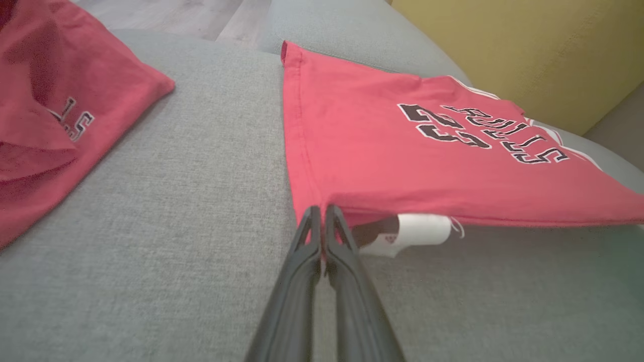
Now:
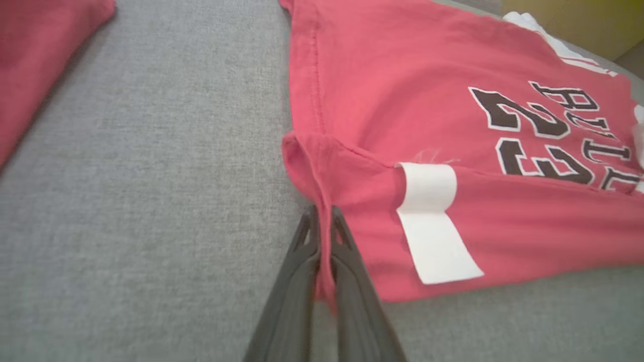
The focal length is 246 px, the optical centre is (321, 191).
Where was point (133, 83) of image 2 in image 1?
[181, 133]
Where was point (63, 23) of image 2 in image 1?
[142, 92]
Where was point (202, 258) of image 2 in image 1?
[214, 246]
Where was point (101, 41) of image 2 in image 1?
[162, 106]
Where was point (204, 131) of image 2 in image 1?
[227, 165]
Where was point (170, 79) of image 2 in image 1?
[207, 132]
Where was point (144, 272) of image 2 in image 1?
[172, 252]
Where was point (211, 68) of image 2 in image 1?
[236, 127]
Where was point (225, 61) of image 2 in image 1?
[246, 123]
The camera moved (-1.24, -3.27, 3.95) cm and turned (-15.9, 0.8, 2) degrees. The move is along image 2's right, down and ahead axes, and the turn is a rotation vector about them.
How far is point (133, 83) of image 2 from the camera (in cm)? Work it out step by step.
In image 1: (181, 133)
Lens distortion: too large to triangulate
Depth by eye ~ 12.4 cm
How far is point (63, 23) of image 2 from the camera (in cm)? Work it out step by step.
In image 1: (142, 92)
Lens distortion: too large to triangulate
Depth by eye ~ 11.1 cm
